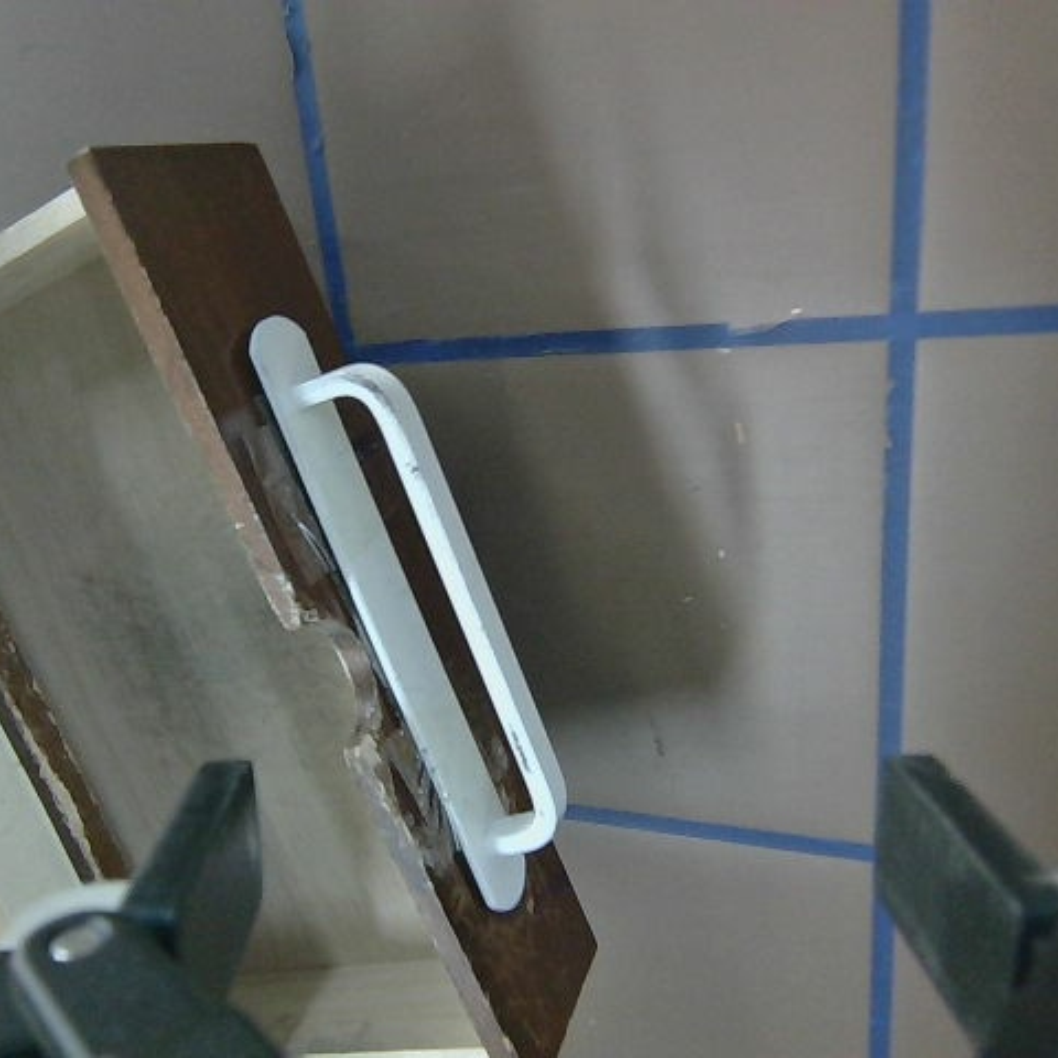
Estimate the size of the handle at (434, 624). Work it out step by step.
Actual size ≈ 16.3 cm
Opposite edges: (329, 372), (530, 852)
Apparent size = √((530 − 329)² + (852 − 372)²) = 520 px
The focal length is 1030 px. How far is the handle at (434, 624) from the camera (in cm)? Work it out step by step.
Depth = focal length × actual size / apparent size = 1030 × 16.3 / 520 = 32.3 cm
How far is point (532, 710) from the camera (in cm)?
32.1
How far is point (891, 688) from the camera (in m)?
0.432
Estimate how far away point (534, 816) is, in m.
0.333
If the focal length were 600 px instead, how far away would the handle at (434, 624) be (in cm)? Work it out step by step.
Depth = focal length × actual size / apparent size = 600 × 16.3 / 520 = 18.8 cm
